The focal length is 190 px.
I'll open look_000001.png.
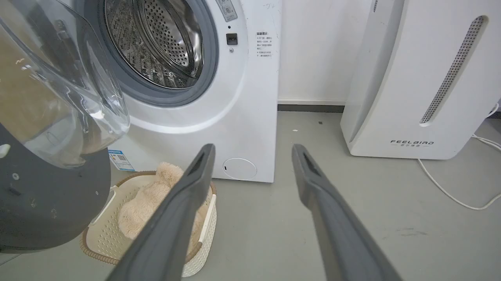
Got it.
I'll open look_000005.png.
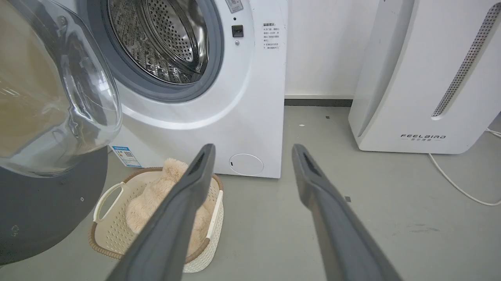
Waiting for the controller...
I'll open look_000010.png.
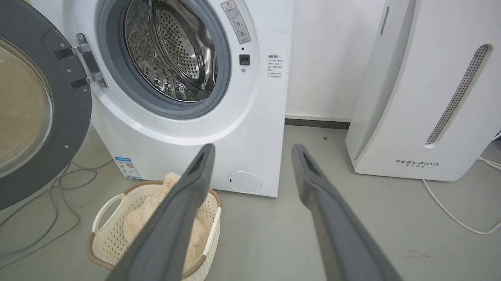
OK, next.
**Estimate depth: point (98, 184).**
78.2 cm or so.

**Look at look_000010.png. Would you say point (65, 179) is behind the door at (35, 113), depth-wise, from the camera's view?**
Yes.

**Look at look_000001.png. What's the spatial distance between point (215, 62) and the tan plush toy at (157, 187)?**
The distance is about 35.9 cm.

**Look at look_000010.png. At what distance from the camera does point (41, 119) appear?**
About 41.7 cm from the camera.

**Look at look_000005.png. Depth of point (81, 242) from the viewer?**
56.3 cm, roughly.

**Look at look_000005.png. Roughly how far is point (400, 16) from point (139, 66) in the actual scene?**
~72.2 cm

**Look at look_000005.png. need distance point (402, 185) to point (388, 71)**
Around 37.3 cm, point to point.

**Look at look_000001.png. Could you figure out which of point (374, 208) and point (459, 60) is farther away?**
Point (374, 208), I'd say.

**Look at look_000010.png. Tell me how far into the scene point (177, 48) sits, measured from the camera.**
76.9 cm from the camera.

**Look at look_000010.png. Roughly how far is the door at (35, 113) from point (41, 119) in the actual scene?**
1.7 cm or so.

